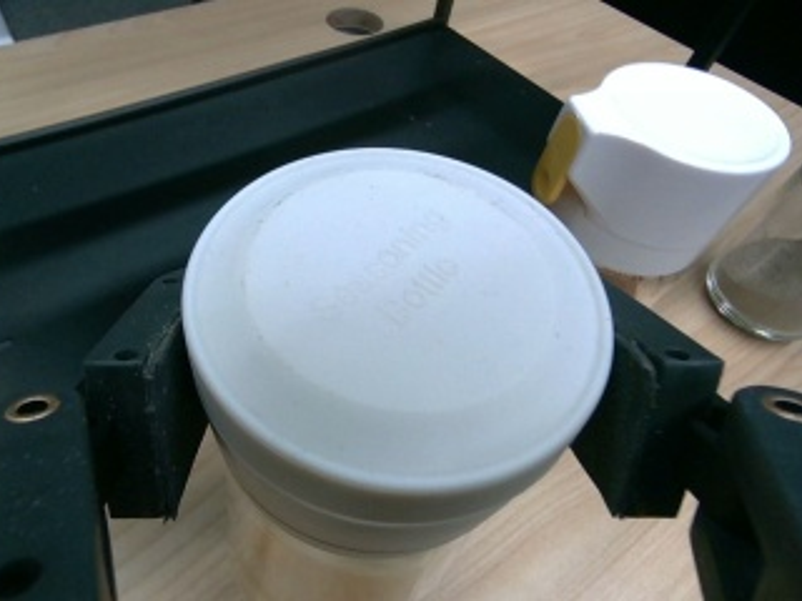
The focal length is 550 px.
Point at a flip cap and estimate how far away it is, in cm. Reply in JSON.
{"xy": [675, 161], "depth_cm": 15.8}
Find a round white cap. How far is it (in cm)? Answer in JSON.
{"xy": [397, 321], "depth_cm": 7.3}
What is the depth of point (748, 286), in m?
0.270
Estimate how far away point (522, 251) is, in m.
0.082
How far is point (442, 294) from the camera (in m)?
0.076
